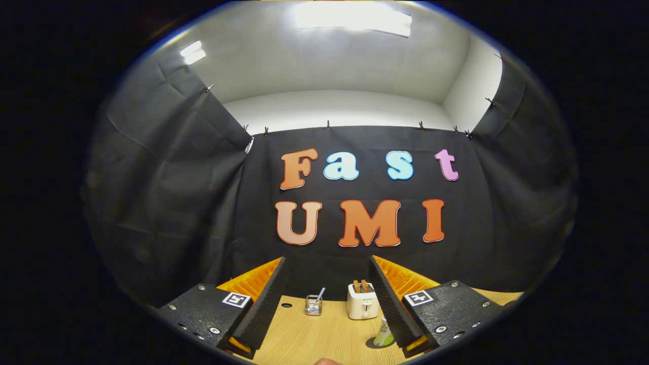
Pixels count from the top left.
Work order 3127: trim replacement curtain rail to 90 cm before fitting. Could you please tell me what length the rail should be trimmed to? 90 cm
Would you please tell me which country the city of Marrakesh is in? Morocco
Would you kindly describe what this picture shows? A fisheye view from a gripper shows a wooden table with a few small items on it, in front of black curtains bearing large colourful letters.
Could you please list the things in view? Gripper jaws, toaster, small container, wooden table, letters, black curtains, clips, ceiling lights
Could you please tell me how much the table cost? Sorry, the photo can't show that.
If I drew a straight line from the white toaster at (x=363, y=300) to the spot at pixel (x=348, y=78), how long would it be? That's roughly 303.6 centimetres.
